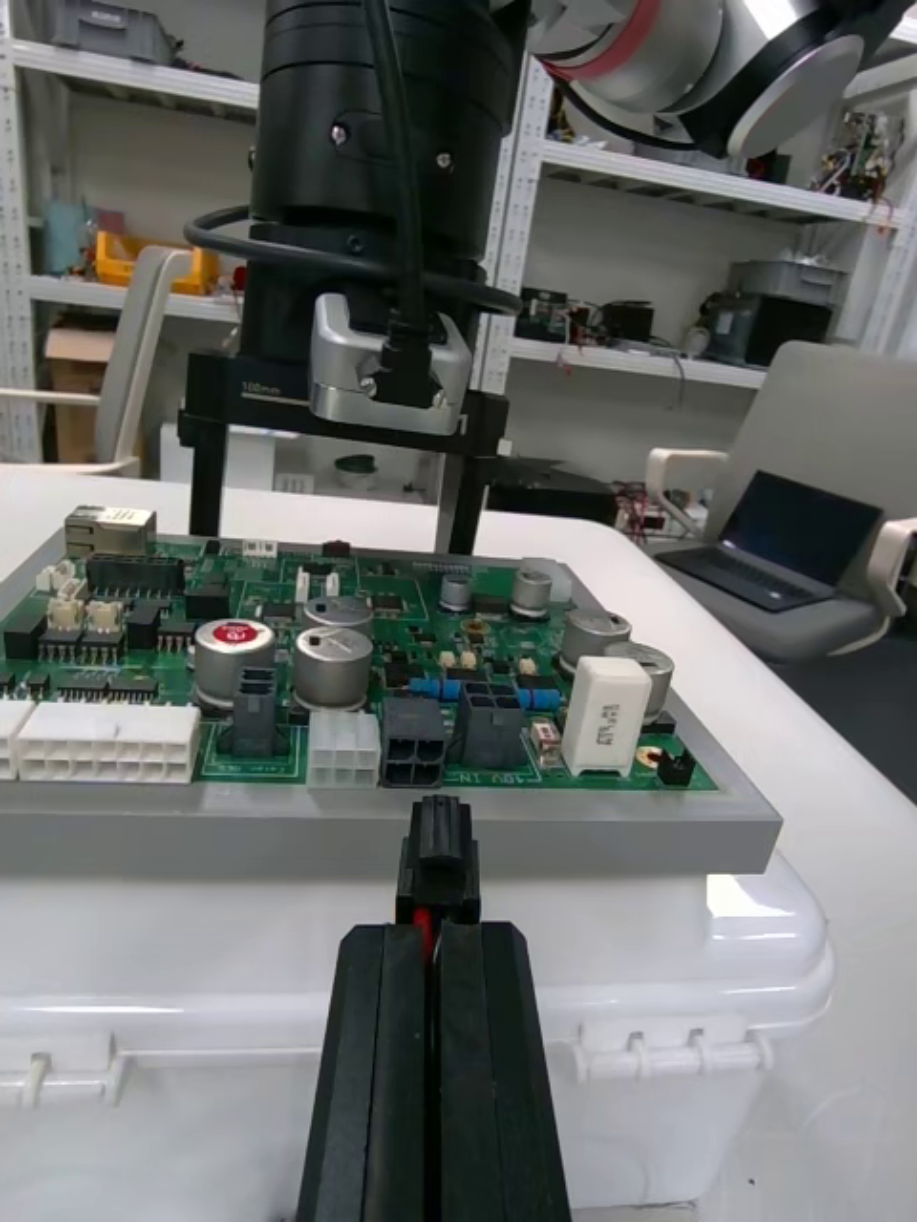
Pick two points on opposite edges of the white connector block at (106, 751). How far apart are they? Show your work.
True span ~ 1.6 cm
Endpoints: (106, 782), (107, 706)
Span in pixels = sqrt((107 - 106)**2 + (782 - 706)**2) = 76 px
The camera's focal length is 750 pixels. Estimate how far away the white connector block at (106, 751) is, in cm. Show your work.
Distance from the camera = focal length * true span / span in pixels = 750 * 1.6 / 76 = 15.8 cm
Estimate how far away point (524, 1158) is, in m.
0.076
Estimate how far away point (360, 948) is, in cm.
10.3
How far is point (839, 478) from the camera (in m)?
1.640
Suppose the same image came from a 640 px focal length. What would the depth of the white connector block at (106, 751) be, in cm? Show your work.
Distance from the camera = focal length * true span / span in pixels = 640 * 1.6 / 76 = 13.5 cm
